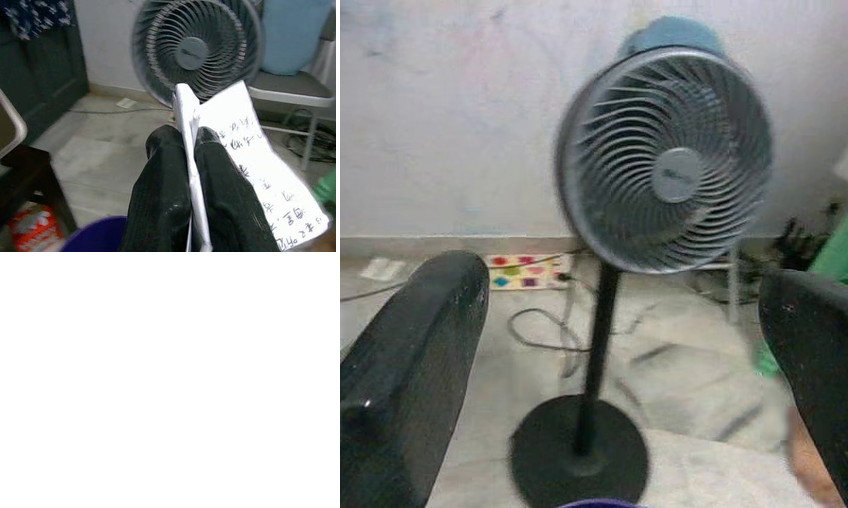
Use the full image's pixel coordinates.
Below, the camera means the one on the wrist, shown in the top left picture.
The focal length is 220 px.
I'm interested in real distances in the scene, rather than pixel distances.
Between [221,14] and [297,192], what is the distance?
14.68 inches

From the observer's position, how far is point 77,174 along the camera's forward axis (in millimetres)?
1003

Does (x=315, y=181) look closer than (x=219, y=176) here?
No

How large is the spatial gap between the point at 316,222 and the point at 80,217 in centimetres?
90.5

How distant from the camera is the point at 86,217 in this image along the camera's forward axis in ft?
2.788

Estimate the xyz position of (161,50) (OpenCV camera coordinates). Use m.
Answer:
(-0.014, -0.152, 0.449)

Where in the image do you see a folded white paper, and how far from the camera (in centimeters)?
(249, 161), 11.3 centimeters

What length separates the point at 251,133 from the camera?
0.374ft

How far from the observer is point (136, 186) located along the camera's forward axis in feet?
0.211

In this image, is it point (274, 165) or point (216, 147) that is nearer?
point (216, 147)

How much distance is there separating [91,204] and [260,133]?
90.6 centimetres

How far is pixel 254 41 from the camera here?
397mm

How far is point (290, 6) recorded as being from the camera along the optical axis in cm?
98.1

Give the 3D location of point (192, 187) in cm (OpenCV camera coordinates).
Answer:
(0.7, 1.8, 6.3)

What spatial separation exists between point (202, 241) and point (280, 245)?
0.183 feet

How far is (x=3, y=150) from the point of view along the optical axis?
1.348 ft

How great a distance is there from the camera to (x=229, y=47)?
414 millimetres

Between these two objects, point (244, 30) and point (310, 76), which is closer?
point (244, 30)
